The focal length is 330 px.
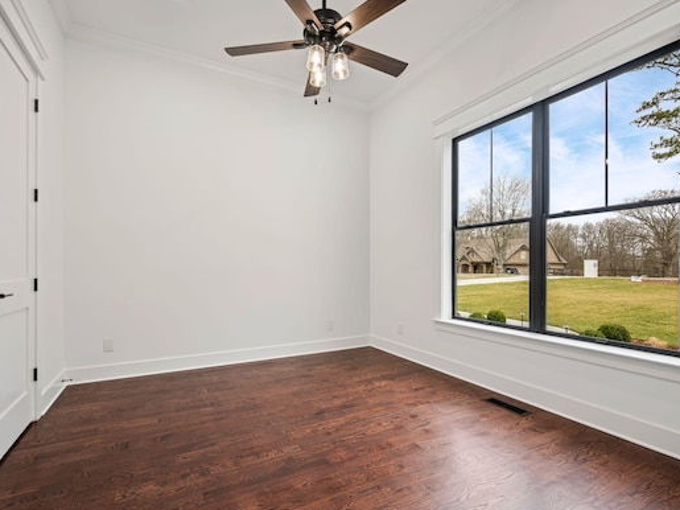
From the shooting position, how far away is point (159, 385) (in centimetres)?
304

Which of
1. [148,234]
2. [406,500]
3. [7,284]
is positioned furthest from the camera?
[148,234]

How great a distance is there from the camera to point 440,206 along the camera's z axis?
12.0ft

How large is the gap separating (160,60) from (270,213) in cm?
195

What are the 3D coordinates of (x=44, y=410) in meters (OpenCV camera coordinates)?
(-2.28, 1.19, 2.44)

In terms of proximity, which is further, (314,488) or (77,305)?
(77,305)

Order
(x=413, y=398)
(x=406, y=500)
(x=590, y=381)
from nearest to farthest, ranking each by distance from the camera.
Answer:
(x=406, y=500) → (x=590, y=381) → (x=413, y=398)

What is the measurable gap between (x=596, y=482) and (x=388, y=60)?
2.94 metres

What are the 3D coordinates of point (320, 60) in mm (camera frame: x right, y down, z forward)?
(-148, -1361, 2349)

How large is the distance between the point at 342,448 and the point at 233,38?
12.3 ft

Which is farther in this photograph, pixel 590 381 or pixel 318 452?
pixel 590 381

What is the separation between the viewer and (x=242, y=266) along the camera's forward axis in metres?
3.86

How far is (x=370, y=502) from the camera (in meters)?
1.58

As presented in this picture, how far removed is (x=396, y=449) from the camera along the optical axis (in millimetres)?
2054

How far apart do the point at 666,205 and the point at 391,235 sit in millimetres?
2549

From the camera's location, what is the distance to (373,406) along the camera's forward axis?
2.68 metres

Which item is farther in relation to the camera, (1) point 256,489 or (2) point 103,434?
(2) point 103,434

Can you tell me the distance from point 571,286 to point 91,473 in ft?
11.4

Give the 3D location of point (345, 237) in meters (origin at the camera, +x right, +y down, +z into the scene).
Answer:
(0.05, -0.24, 4.57)

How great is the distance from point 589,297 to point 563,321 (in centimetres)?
27

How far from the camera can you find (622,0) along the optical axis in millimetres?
2294

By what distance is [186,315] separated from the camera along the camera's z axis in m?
3.53

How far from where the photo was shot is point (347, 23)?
2206mm
